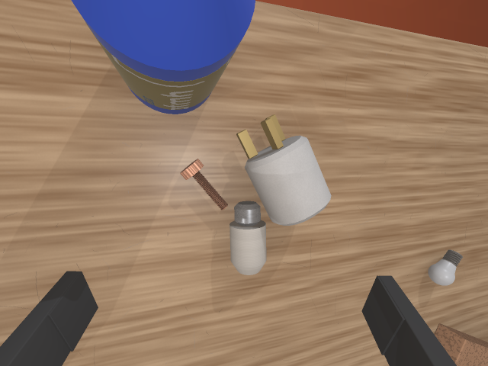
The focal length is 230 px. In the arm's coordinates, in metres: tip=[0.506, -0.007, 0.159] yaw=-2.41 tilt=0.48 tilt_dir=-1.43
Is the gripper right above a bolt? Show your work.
Bolt: pixel (203, 182)
Where the gripper would land: (206, 235)
Offset right in the image ~ -0.003 m
Offset up in the image ~ 0.038 m
Image right, in the arm's axes = (cos(yaw), sin(yaw)) = (cos(-2.41), sin(-2.41)) = (-0.744, -0.668)
Image up, in the arm's axes = (-sin(yaw), cos(yaw)) = (0.668, -0.744)
Move = offset right * image right + offset up * image up = -0.003 * (-0.744, -0.668) + 0.038 * (0.668, -0.744) = (0.028, -0.026) m
Target = tip + move = (0.506, -0.007) + (0.028, -0.026) = (0.534, -0.033) m
Length of the move = sqrt(0.028**2 + (-0.026)**2) = 0.038 m
Lined up (within 0.02 m)? 0.038 >= 0.02, so no
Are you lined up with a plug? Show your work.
Plug: pixel (248, 239)
Where the gripper would land: (206, 235)
Offset right in the image ~ 0.022 m
Offset up in the image ~ 0.004 m
Image right, in the arm's axes = (cos(yaw), sin(yaw)) = (cos(-2.41), sin(-2.41)) = (-0.744, -0.668)
Image up, in the arm's axes = (-sin(yaw), cos(yaw)) = (0.668, -0.744)
Move = offset right * image right + offset up * image up = 0.022 * (-0.744, -0.668) + 0.004 * (0.668, -0.744) = (-0.014, -0.018) m
Target = tip + move = (0.506, -0.007) + (-0.014, -0.018) = (0.492, -0.025) m
Length of the move = sqrt((-0.014)**2 + (-0.018)**2) = 0.023 m
Lined up (within 0.02 m)? 0.023 >= 0.02, so no
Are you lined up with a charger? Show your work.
Charger: pixel (285, 175)
Where the gripper would land: (206, 235)
Offset right in the image ~ 0.038 m
Offset up in the image ~ 0.044 m
Image right, in the arm's axes = (cos(yaw), sin(yaw)) = (cos(-2.41), sin(-2.41)) = (-0.744, -0.668)
Image up, in the arm's axes = (-sin(yaw), cos(yaw)) = (0.668, -0.744)
Move = offset right * image right + offset up * image up = 0.038 * (-0.744, -0.668) + 0.044 * (0.668, -0.744) = (0.001, -0.058) m
Target = tip + move = (0.506, -0.007) + (0.001, -0.058) = (0.507, -0.065) m
Length of the move = sqrt(0.001**2 + (-0.058)**2) = 0.058 m
Lined up (within 0.02 m)? 0.058 >= 0.02, so no
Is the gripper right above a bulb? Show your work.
Bulb: pixel (445, 268)
Where the gripper would land: (206, 235)
Offset right in the image ~ 0.215 m
Offset up in the image ~ -0.044 m
Image right, in the arm's axes = (cos(yaw), sin(yaw)) = (cos(-2.41), sin(-2.41)) = (-0.744, -0.668)
Image up, in the arm's axes = (-sin(yaw), cos(yaw)) = (0.668, -0.744)
Move = offset right * image right + offset up * image up = 0.215 * (-0.744, -0.668) + (-0.044) * (0.668, -0.744) = (-0.189, -0.111) m
Target = tip + move = (0.506, -0.007) + (-0.189, -0.111) = (0.317, -0.118) m
Length of the move = sqrt((-0.189)**2 + (-0.111)**2) = 0.219 m
Lined up (within 0.02 m)? 0.219 >= 0.02, so no
